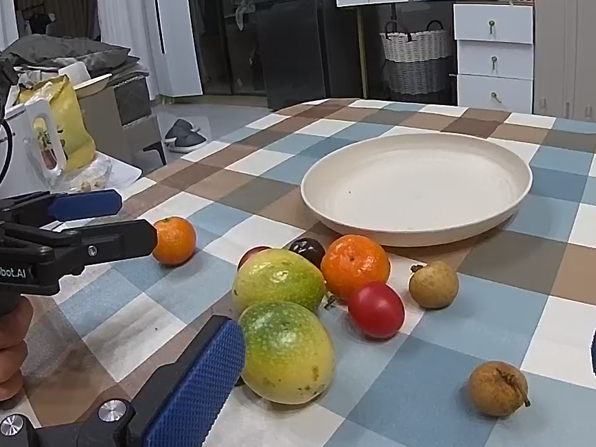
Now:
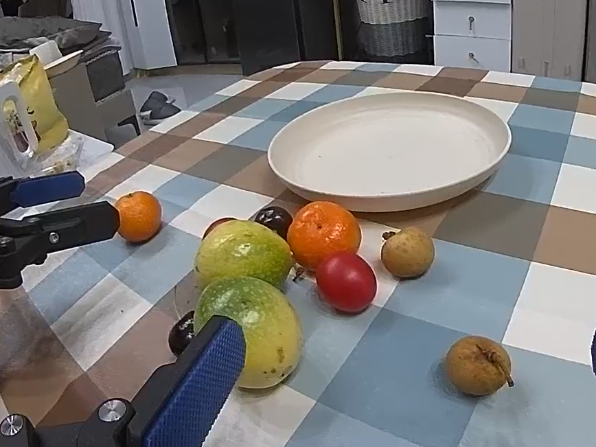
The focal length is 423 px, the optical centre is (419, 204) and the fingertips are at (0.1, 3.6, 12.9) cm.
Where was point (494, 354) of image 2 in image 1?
[512, 377]
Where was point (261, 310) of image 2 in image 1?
[300, 331]
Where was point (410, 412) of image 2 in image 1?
[433, 430]
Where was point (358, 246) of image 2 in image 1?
[388, 278]
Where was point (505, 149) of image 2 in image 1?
[526, 189]
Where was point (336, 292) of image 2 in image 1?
[366, 319]
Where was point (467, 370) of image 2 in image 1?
[487, 392]
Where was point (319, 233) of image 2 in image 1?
[352, 265]
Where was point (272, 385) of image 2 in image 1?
[304, 402]
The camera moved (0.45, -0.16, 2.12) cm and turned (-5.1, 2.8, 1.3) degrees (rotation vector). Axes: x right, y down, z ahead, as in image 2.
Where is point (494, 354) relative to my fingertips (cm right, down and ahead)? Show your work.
Match in image 1: (512, 377)
Lens distortion: too large to triangulate
Depth ≈ 19.2 cm
Right of the camera ≈ 3.6 cm
Down from the camera ≈ 7.2 cm
From the fingertips = (right, down, depth) - fingertips = (3.6, 7.2, 19.2) - (0.1, 3.6, 12.9) = (3.5, 3.6, 6.3) cm
Would the fingertips close on that exact spot? no
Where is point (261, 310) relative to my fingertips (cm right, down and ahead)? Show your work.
Match in image 1: (300, 331)
Lens distortion: too large to triangulate
Depth ≈ 19.2 cm
Right of the camera ≈ -7.7 cm
Down from the camera ≈ 5.1 cm
From the fingertips = (right, down, depth) - fingertips = (-7.7, 5.1, 19.2) - (0.1, 3.6, 12.9) = (-7.8, 1.5, 6.3) cm
Would the fingertips close on that exact spot? no
